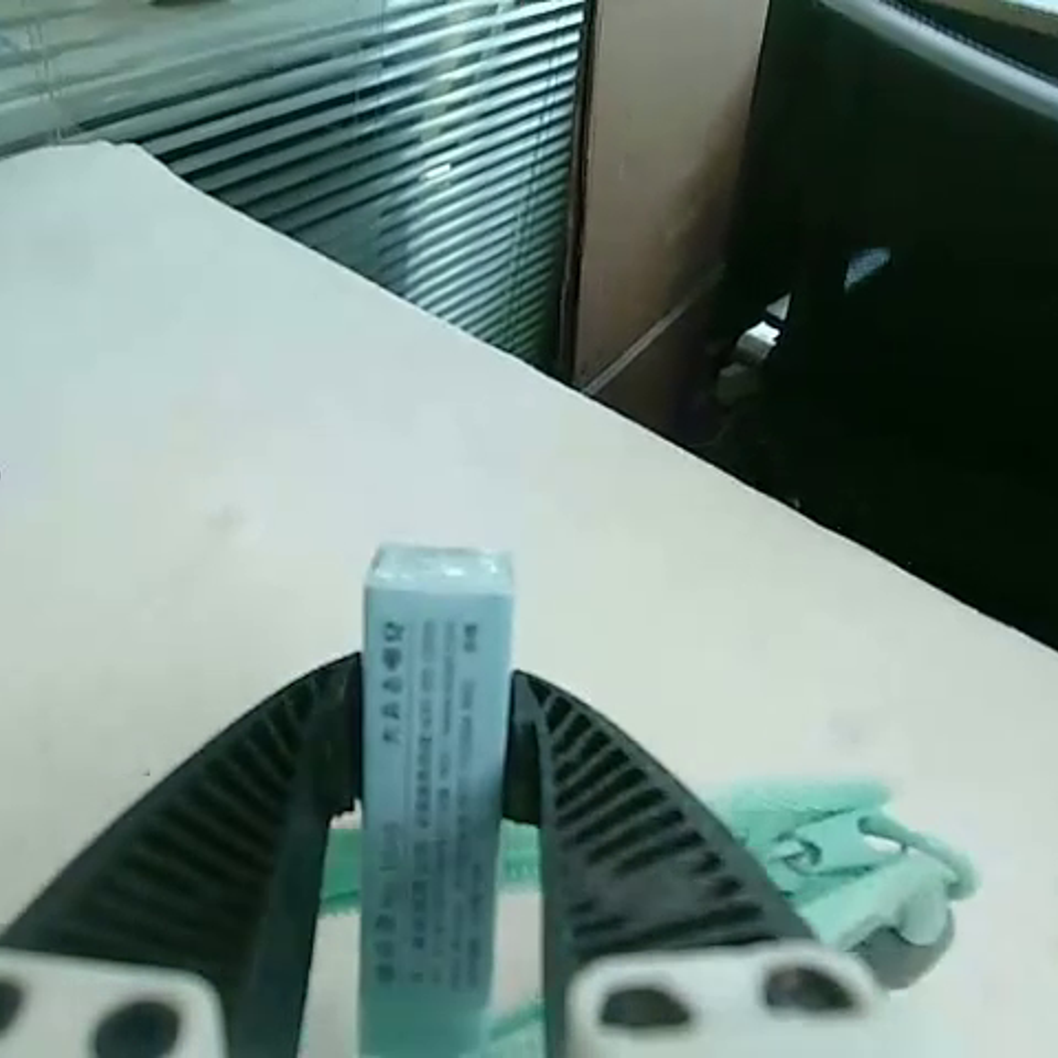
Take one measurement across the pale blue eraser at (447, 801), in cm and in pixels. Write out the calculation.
Actual span ≈ 1.7 cm
Endpoints: (362, 799), (501, 803)
Apparent span = √((501 − 362)² + (803 − 799)²) = 139 px
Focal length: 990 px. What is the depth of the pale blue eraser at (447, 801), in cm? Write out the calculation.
Distance from the camera = focal length × actual span ÷ apparent span = 990 × 1.7 ÷ 139 = 12.1 cm
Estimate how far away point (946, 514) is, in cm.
75.5
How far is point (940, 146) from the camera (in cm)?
58.7
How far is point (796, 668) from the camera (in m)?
0.452
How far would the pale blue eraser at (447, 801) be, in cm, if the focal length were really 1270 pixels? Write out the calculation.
Distance from the camera = focal length × actual span ÷ apparent span = 1270 × 1.7 ÷ 139 = 15.5 cm
